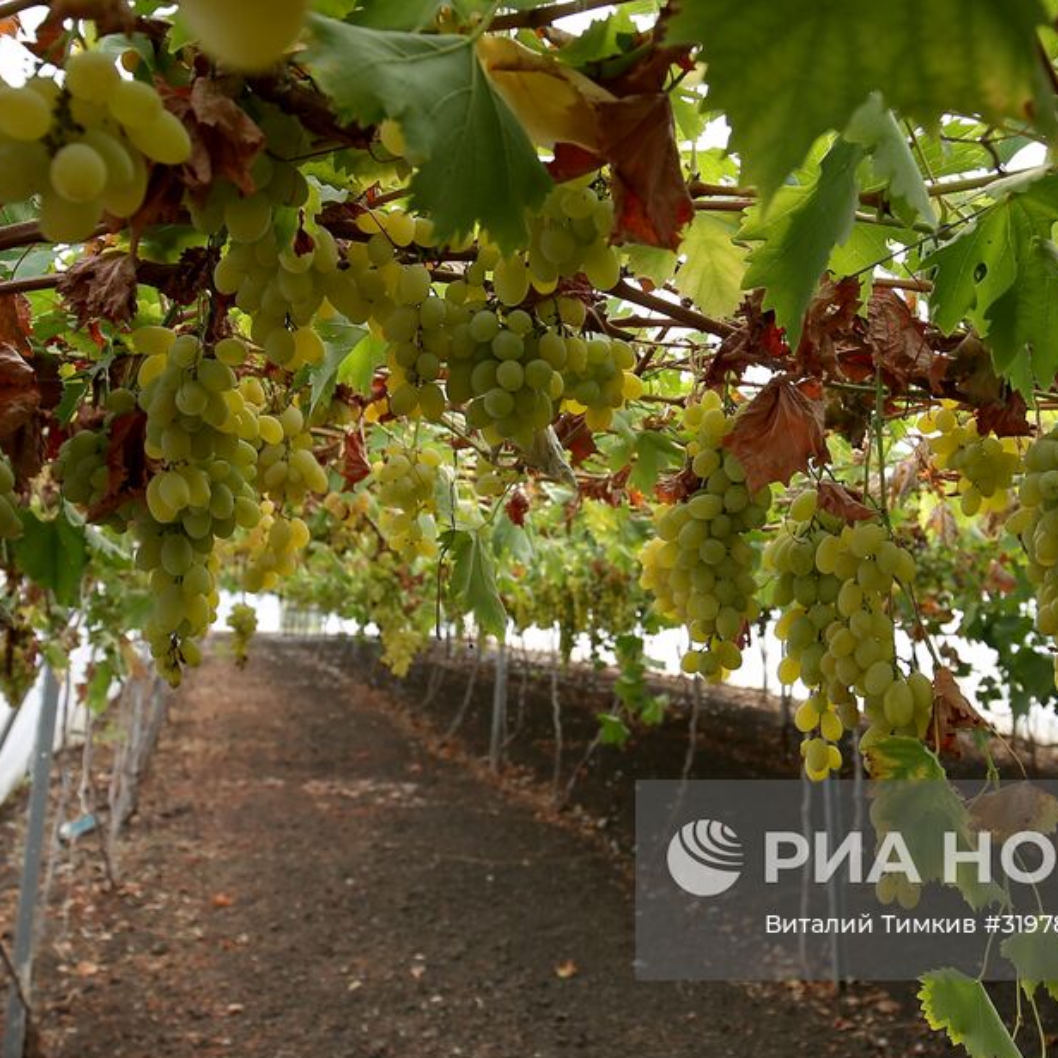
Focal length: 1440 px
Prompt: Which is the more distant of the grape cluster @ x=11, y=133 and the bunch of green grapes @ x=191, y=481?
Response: Farther: the bunch of green grapes

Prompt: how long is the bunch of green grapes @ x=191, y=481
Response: I'd put the bunch of green grapes @ x=191, y=481 at 0.225m.

